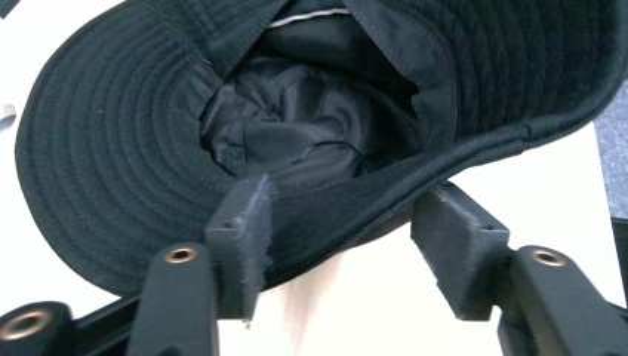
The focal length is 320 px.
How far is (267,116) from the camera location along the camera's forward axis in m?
0.262

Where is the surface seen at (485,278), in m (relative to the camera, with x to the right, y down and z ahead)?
(0.040, 0.023, 0.074)

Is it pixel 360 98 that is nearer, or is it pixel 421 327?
pixel 421 327

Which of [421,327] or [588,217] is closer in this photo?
[421,327]

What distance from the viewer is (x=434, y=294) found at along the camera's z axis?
8.07 inches

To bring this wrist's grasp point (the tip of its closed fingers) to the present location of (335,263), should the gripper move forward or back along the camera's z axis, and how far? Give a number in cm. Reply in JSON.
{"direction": "forward", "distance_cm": 10.5}

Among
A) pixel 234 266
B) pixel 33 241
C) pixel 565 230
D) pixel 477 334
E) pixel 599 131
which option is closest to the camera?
pixel 234 266

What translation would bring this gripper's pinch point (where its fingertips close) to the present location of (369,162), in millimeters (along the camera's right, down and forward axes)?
(32, -20, 132)

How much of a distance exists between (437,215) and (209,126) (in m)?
0.210

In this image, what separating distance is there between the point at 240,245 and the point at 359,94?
20.8cm

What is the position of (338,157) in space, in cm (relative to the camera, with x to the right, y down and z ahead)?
(1.8, -1.5, 24.6)

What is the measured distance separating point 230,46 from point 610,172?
1159mm

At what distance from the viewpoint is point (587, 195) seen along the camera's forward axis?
22.4 centimetres

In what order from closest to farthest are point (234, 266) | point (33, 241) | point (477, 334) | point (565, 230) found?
1. point (234, 266)
2. point (477, 334)
3. point (565, 230)
4. point (33, 241)

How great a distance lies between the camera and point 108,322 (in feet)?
0.209

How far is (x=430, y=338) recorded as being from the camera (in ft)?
0.637

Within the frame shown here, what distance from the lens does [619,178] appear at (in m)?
0.924

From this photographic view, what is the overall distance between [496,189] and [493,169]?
16 mm

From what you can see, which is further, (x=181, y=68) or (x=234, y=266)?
(x=181, y=68)

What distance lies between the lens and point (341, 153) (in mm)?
247

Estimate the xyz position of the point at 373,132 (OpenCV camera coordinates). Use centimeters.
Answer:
(4.7, -3.6, 25.2)

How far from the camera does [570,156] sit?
238mm

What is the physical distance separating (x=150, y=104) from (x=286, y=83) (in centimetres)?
10.4

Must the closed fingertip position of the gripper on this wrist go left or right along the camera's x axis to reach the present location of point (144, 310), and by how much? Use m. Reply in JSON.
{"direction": "left", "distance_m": 0.038}

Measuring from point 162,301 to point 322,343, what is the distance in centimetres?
16.7

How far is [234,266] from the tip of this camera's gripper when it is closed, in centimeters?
4.9

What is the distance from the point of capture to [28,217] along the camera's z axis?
25.5cm
